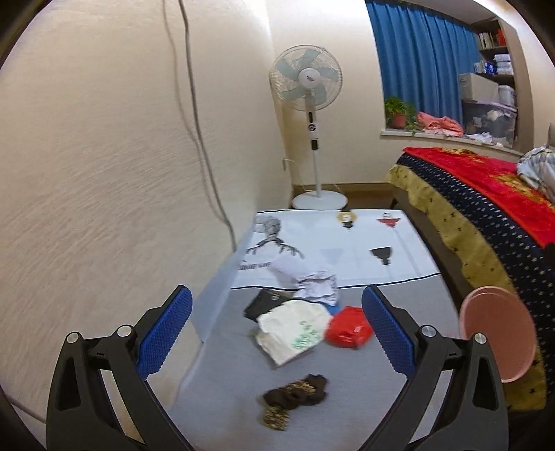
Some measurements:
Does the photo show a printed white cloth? yes
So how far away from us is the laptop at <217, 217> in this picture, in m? not in view
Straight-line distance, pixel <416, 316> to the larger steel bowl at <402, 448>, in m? can't see any larger steel bowl
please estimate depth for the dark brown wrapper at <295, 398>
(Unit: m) 0.203 metres
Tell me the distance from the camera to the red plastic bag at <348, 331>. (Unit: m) 0.294 metres
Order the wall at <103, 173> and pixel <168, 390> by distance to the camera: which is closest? the wall at <103, 173>
